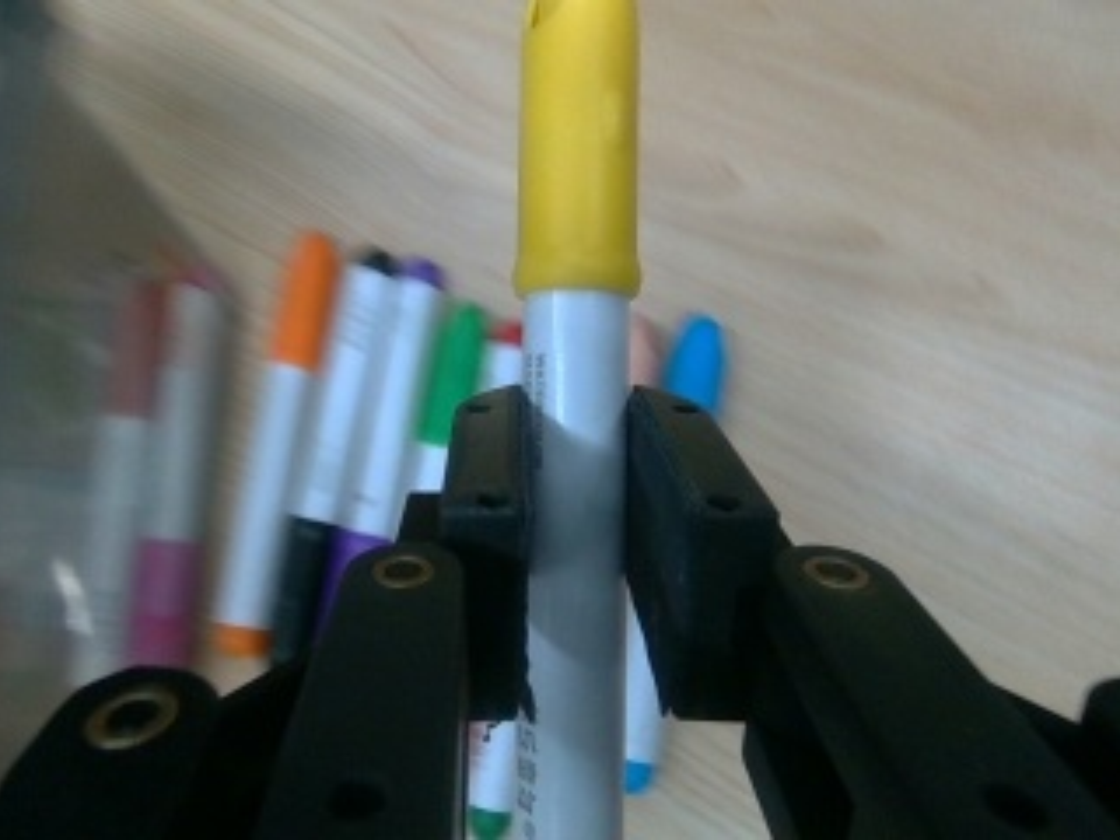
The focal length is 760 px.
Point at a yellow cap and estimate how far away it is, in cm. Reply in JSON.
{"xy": [572, 180], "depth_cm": 9.3}
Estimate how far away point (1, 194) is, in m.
0.13
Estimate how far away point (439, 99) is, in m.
0.27
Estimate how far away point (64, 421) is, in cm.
25.8
